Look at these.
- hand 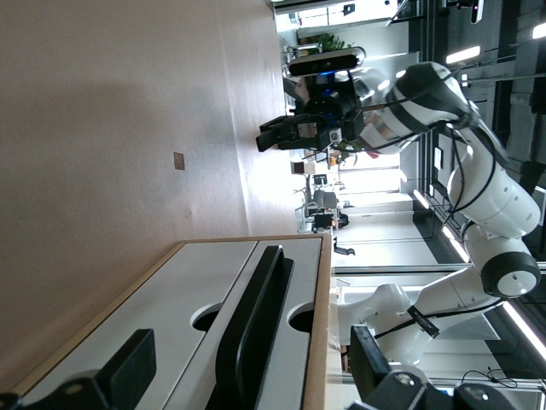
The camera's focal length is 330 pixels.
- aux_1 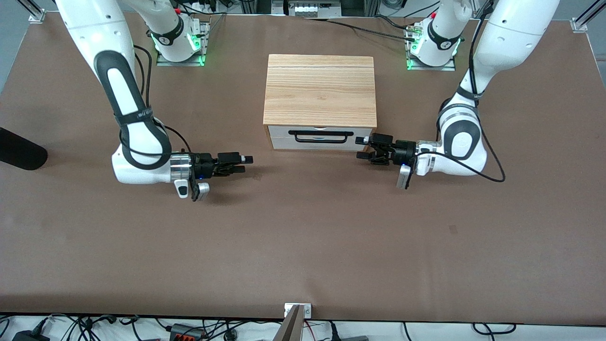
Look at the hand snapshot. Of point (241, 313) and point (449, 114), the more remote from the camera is point (449, 114).
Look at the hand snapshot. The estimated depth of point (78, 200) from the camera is 285 mm.
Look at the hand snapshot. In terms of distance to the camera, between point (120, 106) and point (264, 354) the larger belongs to point (120, 106).
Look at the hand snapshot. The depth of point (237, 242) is 430 mm.
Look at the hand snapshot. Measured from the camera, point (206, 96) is 585 mm away.
